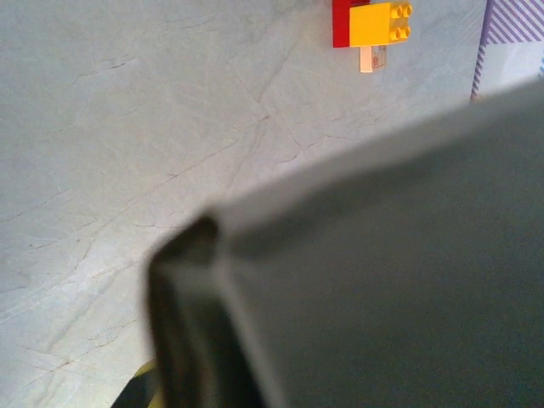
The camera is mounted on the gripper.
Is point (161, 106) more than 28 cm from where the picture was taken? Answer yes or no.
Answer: No.
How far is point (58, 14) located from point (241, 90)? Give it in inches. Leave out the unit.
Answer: 5
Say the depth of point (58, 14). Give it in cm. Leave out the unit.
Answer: 17
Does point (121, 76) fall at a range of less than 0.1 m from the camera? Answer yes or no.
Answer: No.
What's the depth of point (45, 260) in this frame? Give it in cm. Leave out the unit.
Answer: 20
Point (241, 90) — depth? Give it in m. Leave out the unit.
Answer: 0.26
